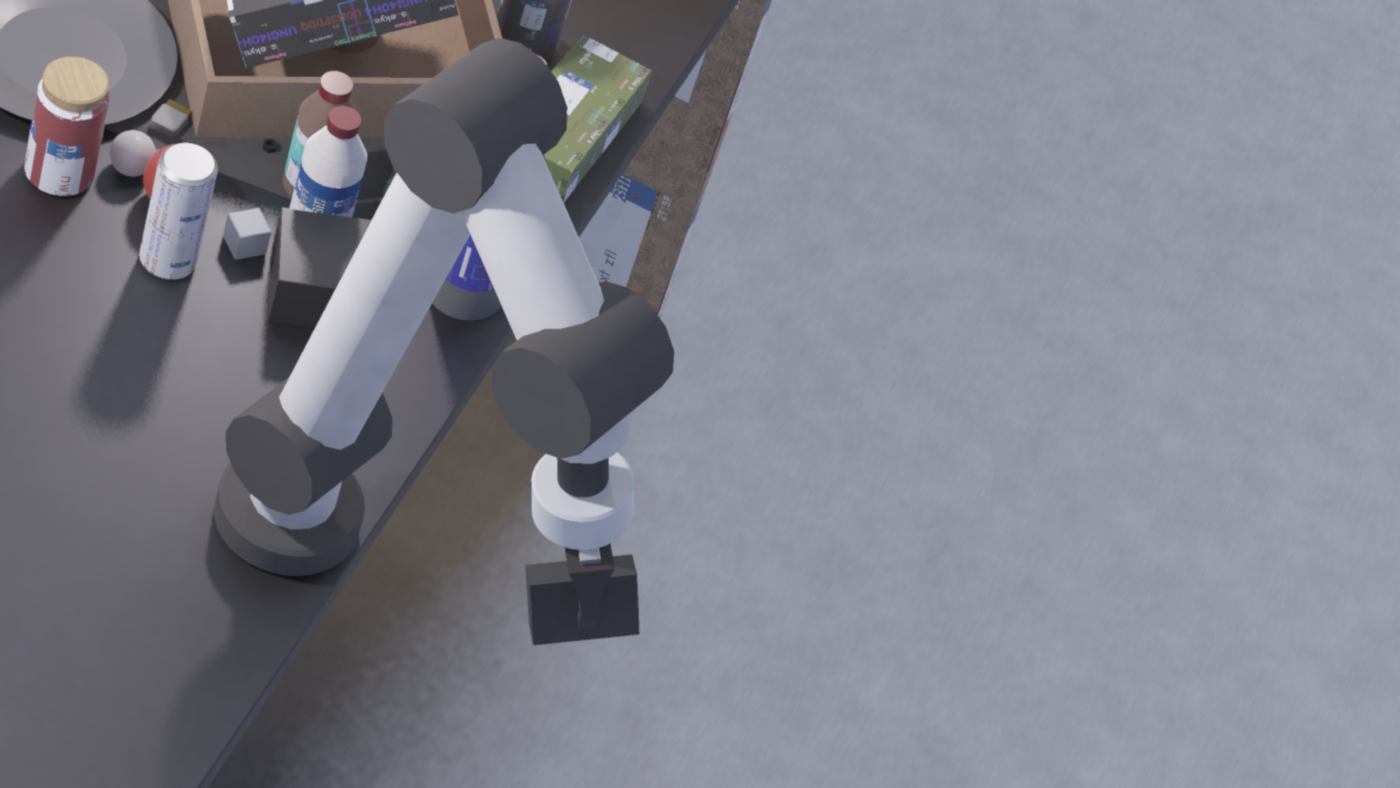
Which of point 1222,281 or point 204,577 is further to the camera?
point 1222,281

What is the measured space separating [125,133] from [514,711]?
94.3 centimetres

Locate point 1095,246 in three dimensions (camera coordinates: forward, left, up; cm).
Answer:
(520.2, -50.1, 18.7)

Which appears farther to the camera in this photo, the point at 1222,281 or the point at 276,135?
the point at 1222,281

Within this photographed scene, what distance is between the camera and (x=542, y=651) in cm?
455.9

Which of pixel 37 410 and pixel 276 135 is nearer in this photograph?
pixel 37 410

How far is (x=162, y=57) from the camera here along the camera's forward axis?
3.953 m

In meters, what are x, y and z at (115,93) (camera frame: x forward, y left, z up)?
(3.915, 0.557, 0.286)

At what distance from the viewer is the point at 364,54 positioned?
13.249 feet

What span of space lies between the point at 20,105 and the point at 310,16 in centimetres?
28.6

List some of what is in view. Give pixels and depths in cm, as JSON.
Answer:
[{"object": "box", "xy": [563, 603], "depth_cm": 341.1}, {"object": "plug", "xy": [170, 118], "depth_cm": 390.4}]

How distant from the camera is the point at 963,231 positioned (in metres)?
5.162

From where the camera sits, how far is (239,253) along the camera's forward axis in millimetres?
3818

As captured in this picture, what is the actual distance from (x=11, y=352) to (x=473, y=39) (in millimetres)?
629

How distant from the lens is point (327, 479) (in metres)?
3.508

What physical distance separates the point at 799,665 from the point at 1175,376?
73.2 centimetres

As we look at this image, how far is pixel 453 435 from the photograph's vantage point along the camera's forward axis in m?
4.735

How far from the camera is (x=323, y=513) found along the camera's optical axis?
358.6cm
